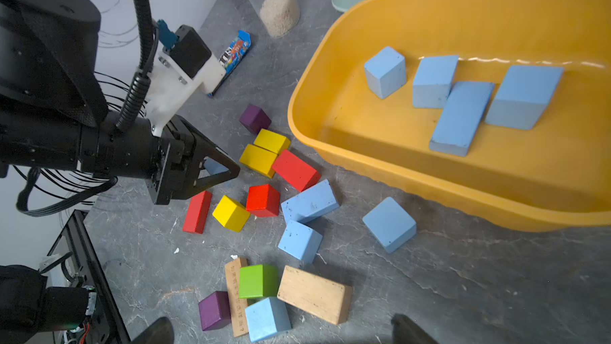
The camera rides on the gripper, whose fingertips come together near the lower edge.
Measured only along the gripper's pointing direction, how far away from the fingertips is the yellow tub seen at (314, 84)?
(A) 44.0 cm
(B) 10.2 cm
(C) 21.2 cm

C

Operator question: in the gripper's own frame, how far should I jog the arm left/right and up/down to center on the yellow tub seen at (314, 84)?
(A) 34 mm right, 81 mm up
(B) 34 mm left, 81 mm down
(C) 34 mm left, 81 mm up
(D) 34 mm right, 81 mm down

A

